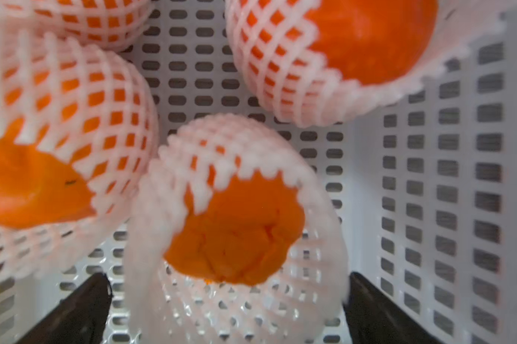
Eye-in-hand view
gap fingertips the white perforated plastic basket at x=464, y=172 (m): 0.104
